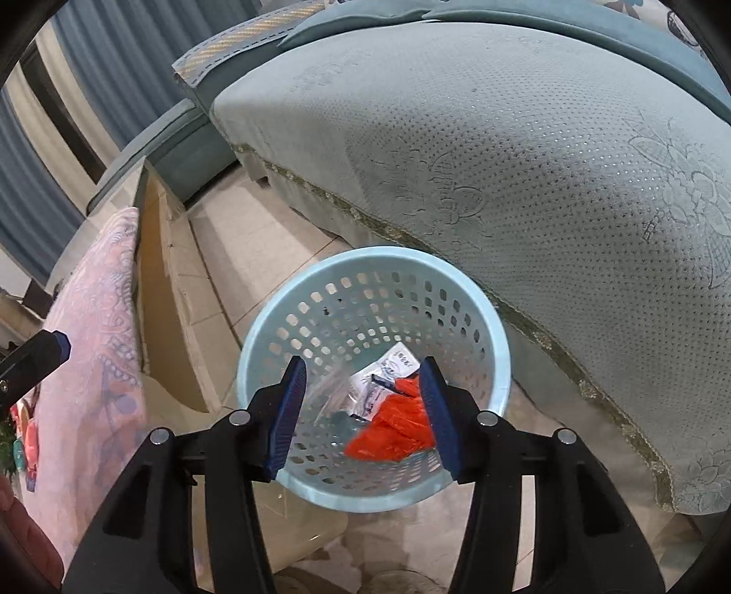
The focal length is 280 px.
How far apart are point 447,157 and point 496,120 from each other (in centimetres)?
5.6

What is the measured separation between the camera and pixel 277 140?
472 mm

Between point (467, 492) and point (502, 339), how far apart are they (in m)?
0.310

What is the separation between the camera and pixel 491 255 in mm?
251

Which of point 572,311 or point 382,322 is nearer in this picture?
point 572,311

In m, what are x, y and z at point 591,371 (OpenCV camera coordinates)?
(0.230, 0.075, 0.210)

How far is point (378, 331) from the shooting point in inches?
16.27

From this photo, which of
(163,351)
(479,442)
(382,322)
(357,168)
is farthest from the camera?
(382,322)

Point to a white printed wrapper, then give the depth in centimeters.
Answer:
[389,377], 40.8 centimeters

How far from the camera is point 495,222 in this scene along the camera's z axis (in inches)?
8.38

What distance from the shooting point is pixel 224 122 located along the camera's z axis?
2.367 feet

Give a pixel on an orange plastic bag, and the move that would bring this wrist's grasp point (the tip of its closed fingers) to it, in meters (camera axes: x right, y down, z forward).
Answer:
(393,432), offset (0.033, 0.127, 0.183)

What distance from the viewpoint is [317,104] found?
0.281m

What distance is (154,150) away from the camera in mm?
829

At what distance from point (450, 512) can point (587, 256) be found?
0.423 meters

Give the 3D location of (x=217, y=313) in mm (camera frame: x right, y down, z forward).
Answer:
(-301, 33, 519)

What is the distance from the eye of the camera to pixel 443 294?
11.93 inches

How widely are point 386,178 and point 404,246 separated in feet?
0.393

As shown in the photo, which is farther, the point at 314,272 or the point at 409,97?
the point at 314,272
